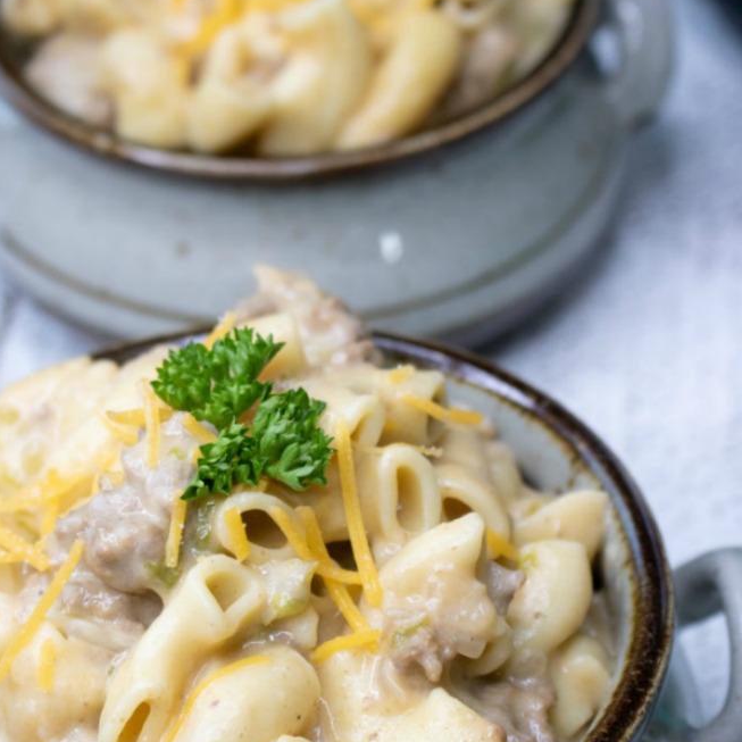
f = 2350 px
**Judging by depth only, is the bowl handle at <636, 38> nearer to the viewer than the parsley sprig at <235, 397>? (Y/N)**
N

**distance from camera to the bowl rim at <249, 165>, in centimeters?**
Around 44.2 cm.

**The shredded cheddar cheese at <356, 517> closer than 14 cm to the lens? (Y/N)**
N

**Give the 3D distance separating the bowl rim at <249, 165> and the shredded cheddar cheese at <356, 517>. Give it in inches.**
The distance is about 4.8 in.

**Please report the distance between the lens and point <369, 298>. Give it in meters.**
Roughly 0.455 m.

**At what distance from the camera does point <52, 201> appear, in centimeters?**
It's 46.7 cm away.

